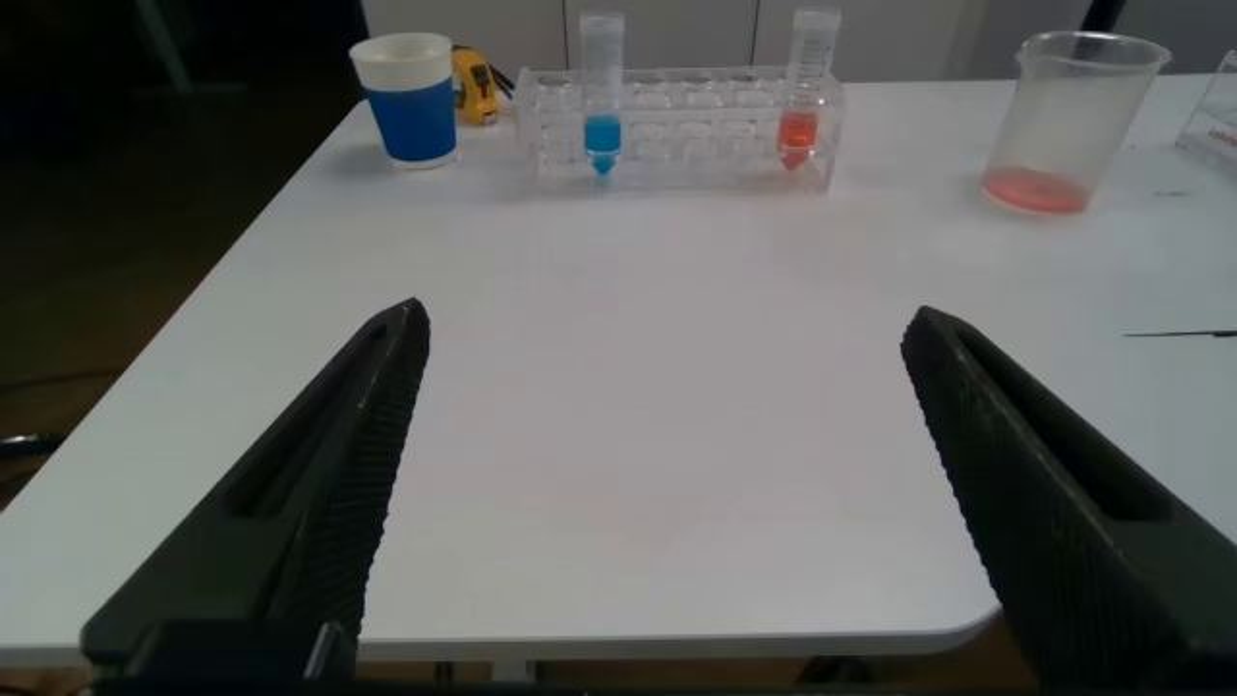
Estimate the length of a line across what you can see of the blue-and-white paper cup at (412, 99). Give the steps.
Real size ≈ 6.4 cm
Edge pixels: (370, 102), (453, 98)
Size in pixels = √((453 - 370)² + (102 - 98)²) = 83 px
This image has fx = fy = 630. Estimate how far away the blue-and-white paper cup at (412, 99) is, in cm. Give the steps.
Distance from the camera = focal length · real size / size in pixels = 630 · 6.4 / 83 = 48.6 cm
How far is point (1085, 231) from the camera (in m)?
0.43
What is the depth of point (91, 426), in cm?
31.1
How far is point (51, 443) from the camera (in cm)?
114.2
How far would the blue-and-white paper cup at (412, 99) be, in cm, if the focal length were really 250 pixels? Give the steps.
Distance from the camera = focal length · real size / size in pixels = 250 · 6.4 / 83 = 19.3 cm
